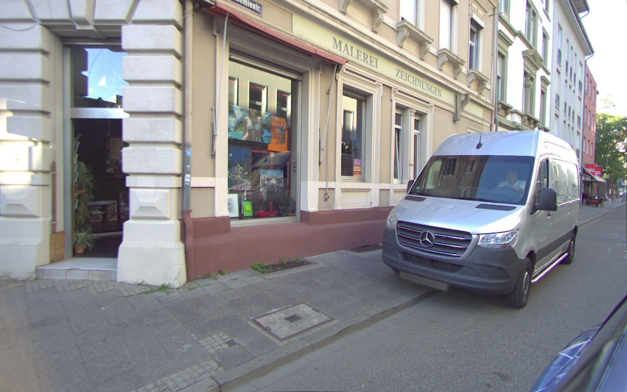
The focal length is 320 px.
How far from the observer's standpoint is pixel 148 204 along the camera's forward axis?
4.52 m

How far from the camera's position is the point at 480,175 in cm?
615

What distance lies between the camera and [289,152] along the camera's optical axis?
23.1 feet

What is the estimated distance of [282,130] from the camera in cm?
683

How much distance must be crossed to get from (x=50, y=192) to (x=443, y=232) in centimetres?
561

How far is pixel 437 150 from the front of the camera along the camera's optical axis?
5986 mm

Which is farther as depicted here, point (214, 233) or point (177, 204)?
point (214, 233)

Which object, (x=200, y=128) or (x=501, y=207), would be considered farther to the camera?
(x=200, y=128)

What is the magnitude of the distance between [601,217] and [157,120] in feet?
79.9

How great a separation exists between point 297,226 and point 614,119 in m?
62.5

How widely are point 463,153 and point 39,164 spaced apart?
21.3ft

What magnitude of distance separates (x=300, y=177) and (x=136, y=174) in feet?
10.1

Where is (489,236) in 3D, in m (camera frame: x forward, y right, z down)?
(4.08, 2.27, 0.54)

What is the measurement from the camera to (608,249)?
8.61 metres

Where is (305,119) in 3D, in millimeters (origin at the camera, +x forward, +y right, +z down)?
(6605, -74, -1433)

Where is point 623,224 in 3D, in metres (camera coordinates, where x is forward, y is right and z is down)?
(14.70, 14.25, 1.41)

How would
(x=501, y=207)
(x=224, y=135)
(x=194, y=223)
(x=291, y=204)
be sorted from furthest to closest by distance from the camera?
(x=291, y=204)
(x=224, y=135)
(x=194, y=223)
(x=501, y=207)

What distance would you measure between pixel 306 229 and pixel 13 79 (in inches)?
197

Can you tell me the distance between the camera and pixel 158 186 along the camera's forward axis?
4602mm

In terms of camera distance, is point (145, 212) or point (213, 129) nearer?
point (145, 212)

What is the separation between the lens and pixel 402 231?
476 centimetres

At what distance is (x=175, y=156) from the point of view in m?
4.55

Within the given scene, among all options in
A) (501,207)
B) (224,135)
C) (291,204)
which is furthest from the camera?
(291,204)
